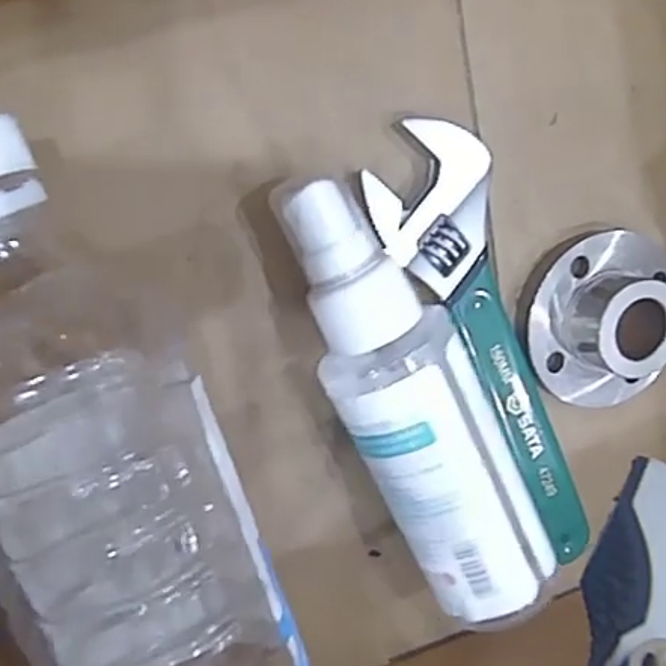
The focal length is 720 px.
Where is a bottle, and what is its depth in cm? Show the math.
Pixel: (398, 375)
Edge pixels: (310, 181), (506, 622)
Size in pixels = √((506 - 310)² + (622 - 181)²) = 483 px
True size ≈ 13.5 cm
Distance from the camera = focal length × true size / size in pixels = 720 × 13.5 / 483 = 20.1 cm
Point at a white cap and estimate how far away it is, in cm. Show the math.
Pixel: (365, 305)
Edge pixels: (303, 183), (384, 344)
Size in pixels = √((384 - 303)² + (344 - 183)²) = 180 px
True size ≈ 4.4 cm
Distance from the camera = focal length × true size / size in pixels = 720 × 4.4 / 180 = 17.6 cm
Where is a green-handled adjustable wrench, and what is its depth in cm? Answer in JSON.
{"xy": [439, 238], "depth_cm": 18.8}
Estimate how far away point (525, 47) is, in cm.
18.3
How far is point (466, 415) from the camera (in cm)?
19.2
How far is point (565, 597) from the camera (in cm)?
24.8
